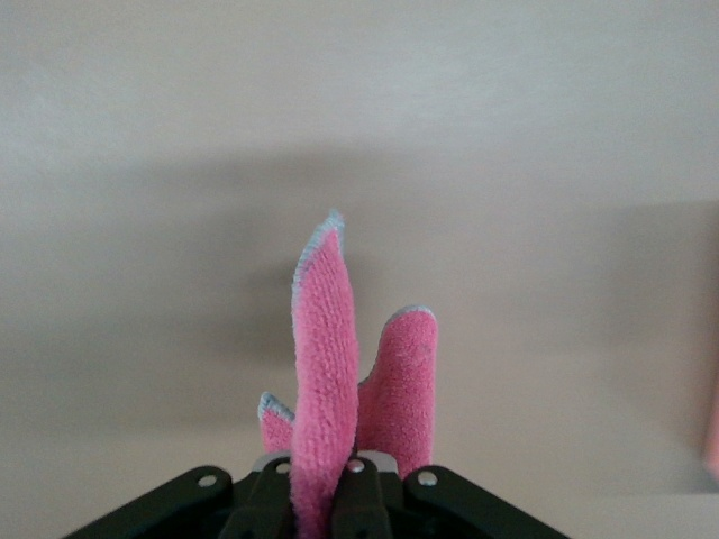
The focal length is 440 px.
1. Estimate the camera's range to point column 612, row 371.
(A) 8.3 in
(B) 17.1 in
(B)
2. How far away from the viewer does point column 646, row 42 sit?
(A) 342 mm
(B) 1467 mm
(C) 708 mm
(A)
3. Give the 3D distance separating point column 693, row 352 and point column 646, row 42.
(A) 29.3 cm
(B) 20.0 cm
(A)
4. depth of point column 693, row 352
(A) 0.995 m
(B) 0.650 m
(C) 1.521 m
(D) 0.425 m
(D)
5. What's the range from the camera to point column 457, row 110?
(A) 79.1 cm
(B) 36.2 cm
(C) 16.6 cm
(B)
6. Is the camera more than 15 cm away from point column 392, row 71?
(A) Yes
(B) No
(A)
